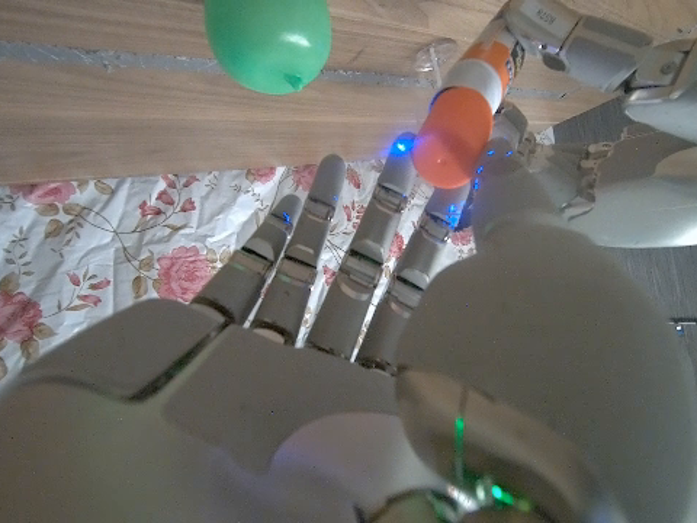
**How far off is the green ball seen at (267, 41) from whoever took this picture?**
about 17.3 centimeters

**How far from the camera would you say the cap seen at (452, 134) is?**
about 11.8 centimeters

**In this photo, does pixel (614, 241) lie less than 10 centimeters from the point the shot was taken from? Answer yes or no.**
no

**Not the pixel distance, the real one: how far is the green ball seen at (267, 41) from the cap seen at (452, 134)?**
about 11.5 centimeters

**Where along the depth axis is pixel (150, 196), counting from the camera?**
about 47.9 centimeters

